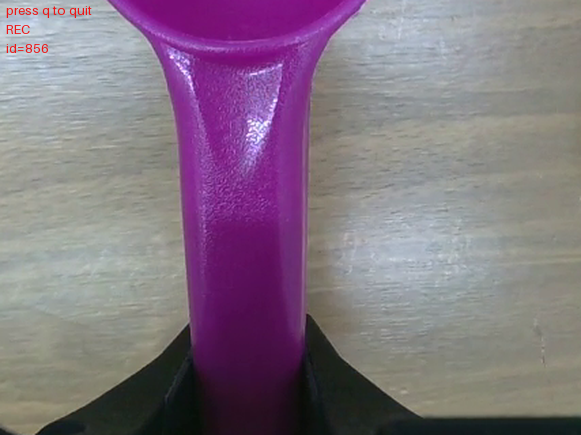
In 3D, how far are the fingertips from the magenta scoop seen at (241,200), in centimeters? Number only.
6.5
